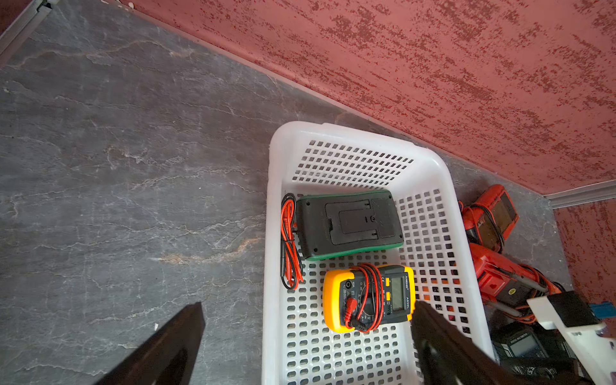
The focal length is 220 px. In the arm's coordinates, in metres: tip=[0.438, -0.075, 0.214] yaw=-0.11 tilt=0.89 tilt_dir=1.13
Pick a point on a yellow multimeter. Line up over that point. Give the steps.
Yellow multimeter: pixel (345, 282)
Spot straight below the gripper: (246, 290)
Offset right in the picture ≈ 0.107 m
Offset up in the picture ≈ 0.009 m
Picture right, in the arm's axes = (cos(yaw), sin(yaw)) = (cos(-0.11), sin(-0.11)) = (0.994, -0.110)
Picture up, in the arm's axes = (-sin(yaw), cos(yaw)) = (0.110, 0.994)
Move = offset right × picture right + offset up × picture up = 0.107 × (0.994, -0.110) + 0.009 × (0.110, 0.994) = (0.107, -0.003) m
Goal = tip + move = (0.438, -0.075) + (0.107, -0.003) = (0.545, -0.078) m
Length of the move = √(0.107² + (-0.003)²) = 0.107 m
Lined up to begin with (within 0.02 m)? 0.107 ≥ 0.02, so no
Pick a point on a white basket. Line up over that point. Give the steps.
White basket: pixel (326, 158)
Spot straight below the gripper: (246, 290)
Offset right in the picture ≈ 0.078 m
Offset up in the picture ≈ 0.151 m
Picture right, in the arm's axes = (cos(yaw), sin(yaw)) = (cos(-0.11), sin(-0.11)) = (0.994, -0.110)
Picture up, in the arm's axes = (-sin(yaw), cos(yaw)) = (0.110, 0.994)
Move = offset right × picture right + offset up × picture up = 0.078 × (0.994, -0.110) + 0.151 × (0.110, 0.994) = (0.094, 0.142) m
Goal = tip + move = (0.438, -0.075) + (0.094, 0.142) = (0.532, 0.067) m
Length of the move = √(0.094² + 0.142²) = 0.170 m
Lined up to begin with (within 0.02 m)? 0.170 ≥ 0.02, so no
